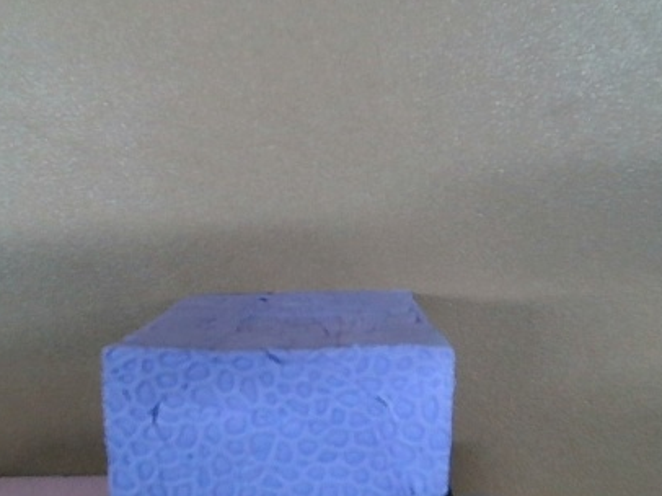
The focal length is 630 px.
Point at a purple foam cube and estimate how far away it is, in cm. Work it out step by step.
Pixel: (286, 416)
Opposite edges: (105, 417), (450, 417)
Span in pixels = 450 - 105 = 345 px
Actual span ~ 5.7 cm
Depth = focal length * actual span / span in pixels = 630 * 5.7 / 345 = 10.4 cm
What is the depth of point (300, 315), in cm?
13.3
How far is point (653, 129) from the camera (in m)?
0.156
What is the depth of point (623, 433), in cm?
16.4
